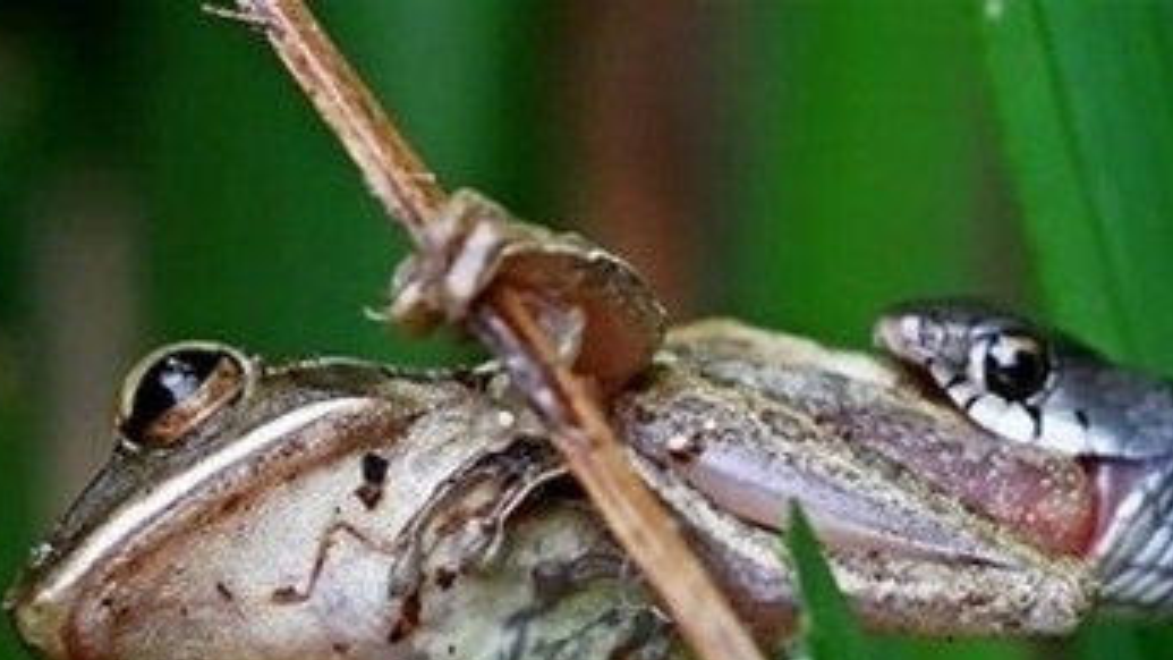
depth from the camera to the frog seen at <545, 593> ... 0.265 metres
